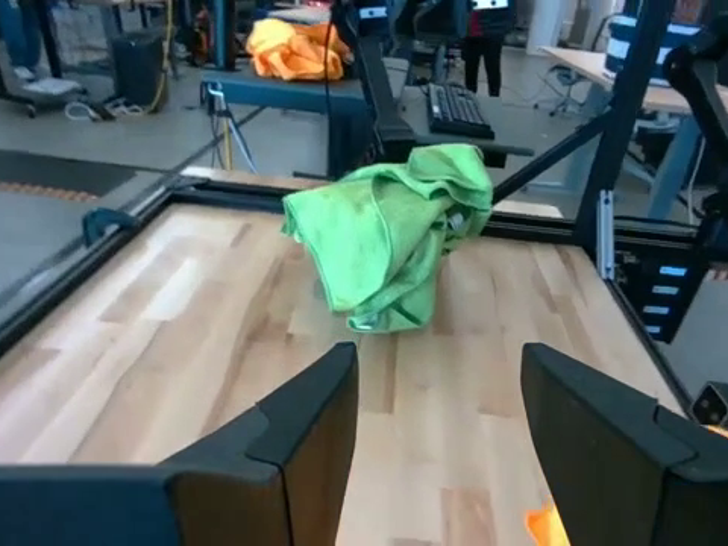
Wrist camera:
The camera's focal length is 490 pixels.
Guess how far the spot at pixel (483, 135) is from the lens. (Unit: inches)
45.9 inches
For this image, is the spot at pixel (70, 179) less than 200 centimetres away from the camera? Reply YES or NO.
NO
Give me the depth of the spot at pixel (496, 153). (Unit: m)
1.147 metres
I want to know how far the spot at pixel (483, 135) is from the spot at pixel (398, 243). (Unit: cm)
74.8 centimetres
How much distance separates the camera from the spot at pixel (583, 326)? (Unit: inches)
25.4 inches
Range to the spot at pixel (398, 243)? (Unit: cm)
52.5 centimetres
